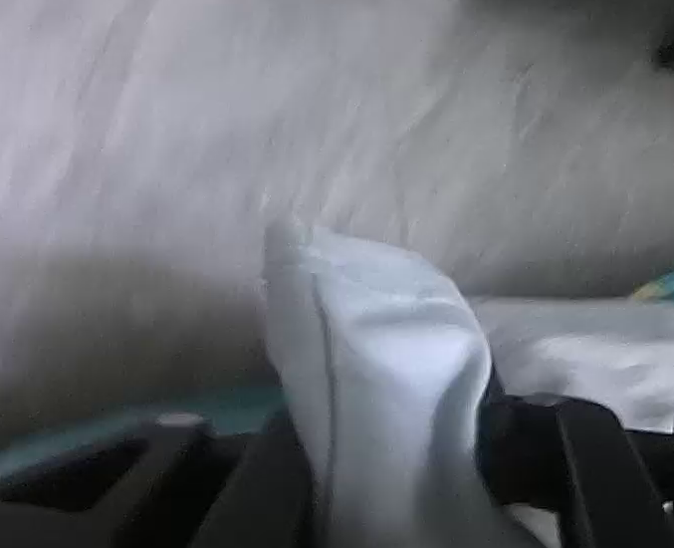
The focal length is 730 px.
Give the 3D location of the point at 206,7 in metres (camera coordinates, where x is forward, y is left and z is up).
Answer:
(0.486, 0.095, 0.184)

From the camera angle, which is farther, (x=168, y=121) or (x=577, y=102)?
(x=577, y=102)

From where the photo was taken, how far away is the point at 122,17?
17.89 inches

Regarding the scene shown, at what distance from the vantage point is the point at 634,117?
0.739m

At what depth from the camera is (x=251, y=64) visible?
1.663 ft

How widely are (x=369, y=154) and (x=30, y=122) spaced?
25.8cm

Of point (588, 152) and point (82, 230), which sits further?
point (588, 152)

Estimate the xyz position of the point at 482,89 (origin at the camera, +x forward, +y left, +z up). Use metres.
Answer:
(0.622, -0.127, 0.162)

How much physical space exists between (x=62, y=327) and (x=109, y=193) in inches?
3.53

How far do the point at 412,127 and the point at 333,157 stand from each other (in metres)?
0.082

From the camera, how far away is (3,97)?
413mm

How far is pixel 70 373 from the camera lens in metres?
0.437

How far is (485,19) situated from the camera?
0.626 m

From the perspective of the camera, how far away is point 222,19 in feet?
1.618

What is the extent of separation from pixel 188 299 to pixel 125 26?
0.609 ft

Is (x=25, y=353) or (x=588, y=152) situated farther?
(x=588, y=152)

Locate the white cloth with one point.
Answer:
(387, 362)

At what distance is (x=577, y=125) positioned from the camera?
2.264 feet
